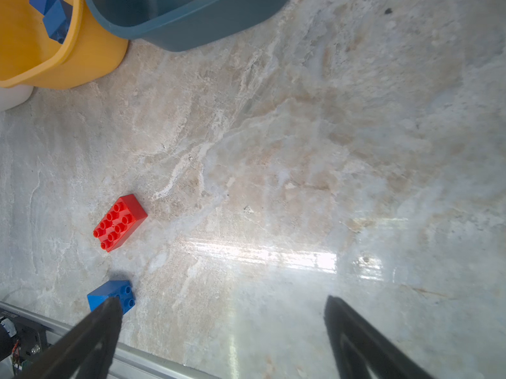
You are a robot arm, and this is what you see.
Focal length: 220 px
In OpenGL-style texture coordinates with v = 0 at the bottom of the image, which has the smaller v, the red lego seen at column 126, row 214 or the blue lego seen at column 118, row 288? The blue lego
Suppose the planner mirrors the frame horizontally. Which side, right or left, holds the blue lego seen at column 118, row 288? Right
